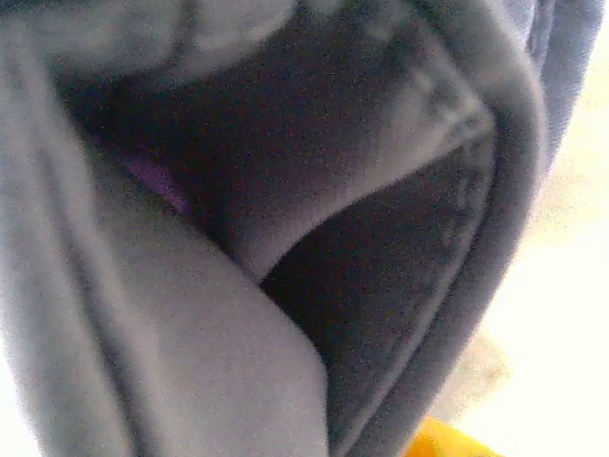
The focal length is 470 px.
* **point x=558, y=19 z distance from camera:** 0.09 metres
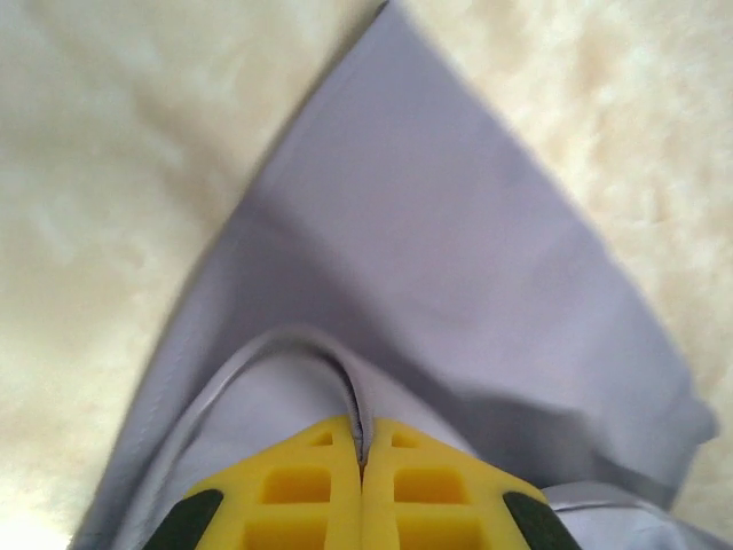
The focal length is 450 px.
* **point x=123, y=75 z distance from camera:** 0.15 metres
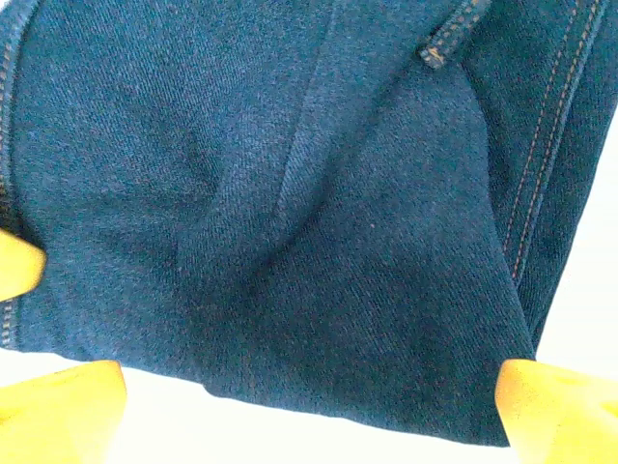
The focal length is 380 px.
* **point x=169, y=317 z distance from camera:** 0.13 metres
